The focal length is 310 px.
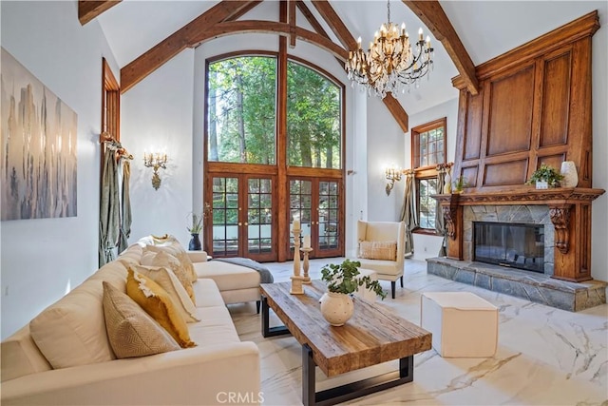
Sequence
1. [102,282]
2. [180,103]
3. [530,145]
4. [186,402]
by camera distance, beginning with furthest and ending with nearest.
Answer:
[180,103]
[530,145]
[102,282]
[186,402]

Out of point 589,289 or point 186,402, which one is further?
point 589,289

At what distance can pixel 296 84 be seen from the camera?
727 cm

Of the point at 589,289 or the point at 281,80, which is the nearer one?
the point at 589,289

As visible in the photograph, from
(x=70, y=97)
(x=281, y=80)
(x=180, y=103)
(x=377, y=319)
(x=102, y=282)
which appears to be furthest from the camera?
(x=281, y=80)

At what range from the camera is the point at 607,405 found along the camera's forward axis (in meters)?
1.98

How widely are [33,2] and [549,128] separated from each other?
590 cm

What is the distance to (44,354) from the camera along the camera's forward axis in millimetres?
1286

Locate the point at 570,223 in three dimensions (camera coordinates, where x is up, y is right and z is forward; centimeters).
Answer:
(-28, 353, 414)

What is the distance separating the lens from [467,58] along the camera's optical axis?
18.1ft

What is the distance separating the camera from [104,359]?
141 centimetres

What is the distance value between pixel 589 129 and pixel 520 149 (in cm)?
85

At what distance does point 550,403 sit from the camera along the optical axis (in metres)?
2.00

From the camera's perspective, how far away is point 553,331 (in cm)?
317

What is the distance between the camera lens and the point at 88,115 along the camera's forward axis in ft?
11.1

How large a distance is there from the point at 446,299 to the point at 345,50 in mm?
5916

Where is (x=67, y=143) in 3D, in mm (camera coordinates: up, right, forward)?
(517, -2039, 2705)

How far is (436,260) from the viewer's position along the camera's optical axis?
573 centimetres

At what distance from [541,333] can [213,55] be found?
22.8ft

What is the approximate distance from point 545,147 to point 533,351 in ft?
10.4

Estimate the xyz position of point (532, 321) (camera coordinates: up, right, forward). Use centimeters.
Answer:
(-130, 250, 343)

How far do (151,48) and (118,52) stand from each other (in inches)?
28.5

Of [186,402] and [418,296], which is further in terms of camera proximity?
[418,296]
